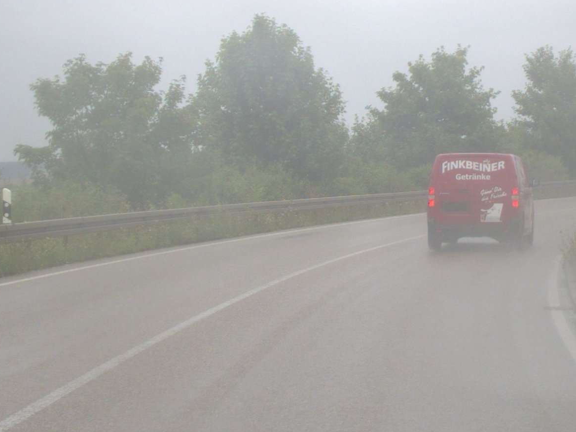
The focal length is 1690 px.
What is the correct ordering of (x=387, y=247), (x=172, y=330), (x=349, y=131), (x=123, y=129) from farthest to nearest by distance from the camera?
(x=349, y=131)
(x=123, y=129)
(x=387, y=247)
(x=172, y=330)

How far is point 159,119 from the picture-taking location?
1703 inches

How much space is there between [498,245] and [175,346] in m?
17.7

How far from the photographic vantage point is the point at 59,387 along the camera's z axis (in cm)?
1190

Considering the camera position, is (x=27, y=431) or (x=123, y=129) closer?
(x=27, y=431)

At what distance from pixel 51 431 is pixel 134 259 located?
62.5 ft

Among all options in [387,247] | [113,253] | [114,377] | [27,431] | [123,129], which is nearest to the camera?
[27,431]

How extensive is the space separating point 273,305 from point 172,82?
26.6 metres

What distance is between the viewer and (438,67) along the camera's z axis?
7579 cm

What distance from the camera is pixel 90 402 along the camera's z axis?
11220mm

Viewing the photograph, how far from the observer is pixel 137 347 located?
14.9 metres

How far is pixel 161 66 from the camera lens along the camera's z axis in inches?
1733

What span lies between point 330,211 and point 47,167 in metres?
8.79

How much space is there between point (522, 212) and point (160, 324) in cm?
1584

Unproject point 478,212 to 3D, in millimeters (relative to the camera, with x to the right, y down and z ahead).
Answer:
(3593, -65, 31815)

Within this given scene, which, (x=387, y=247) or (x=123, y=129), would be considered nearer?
(x=387, y=247)

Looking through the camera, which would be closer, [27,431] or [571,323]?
[27,431]

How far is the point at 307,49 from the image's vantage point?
189 feet

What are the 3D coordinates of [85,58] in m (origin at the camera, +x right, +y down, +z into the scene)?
(-5.37, -4.13, 44.93)

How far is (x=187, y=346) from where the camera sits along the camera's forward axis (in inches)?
582

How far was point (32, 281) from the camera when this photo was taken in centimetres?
2340

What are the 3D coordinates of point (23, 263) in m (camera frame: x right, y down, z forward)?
(-3.88, 0.68, 25.02)

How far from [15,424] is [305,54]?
4739 cm
